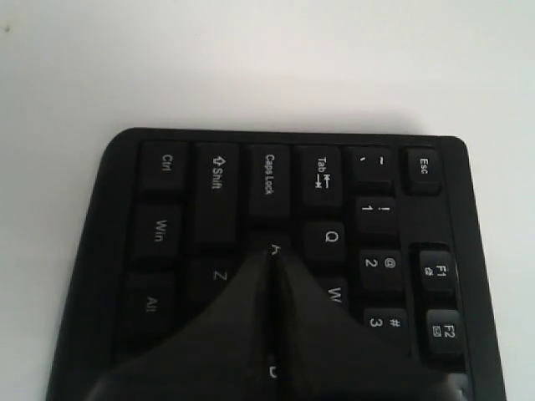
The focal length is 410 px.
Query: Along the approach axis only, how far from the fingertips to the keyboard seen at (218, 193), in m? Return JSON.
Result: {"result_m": 0.033}
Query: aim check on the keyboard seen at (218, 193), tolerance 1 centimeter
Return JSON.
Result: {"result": false}
